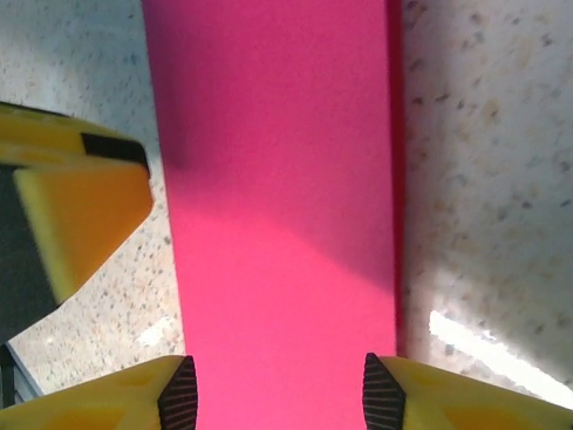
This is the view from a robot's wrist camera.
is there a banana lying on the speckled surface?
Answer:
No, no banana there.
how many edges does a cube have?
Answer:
12 edges
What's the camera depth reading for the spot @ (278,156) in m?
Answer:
I'd estimate 0.127 m.
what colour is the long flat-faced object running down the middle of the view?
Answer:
It's a bright pinkish red.
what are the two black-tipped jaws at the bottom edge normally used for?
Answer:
They're used for gripping and holding objects.
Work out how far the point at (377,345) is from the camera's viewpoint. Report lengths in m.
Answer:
Depth: 0.120 m.
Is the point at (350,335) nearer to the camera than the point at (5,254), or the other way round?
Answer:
The point at (5,254), I think.
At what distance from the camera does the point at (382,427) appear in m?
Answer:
Looks like 0.080 m.
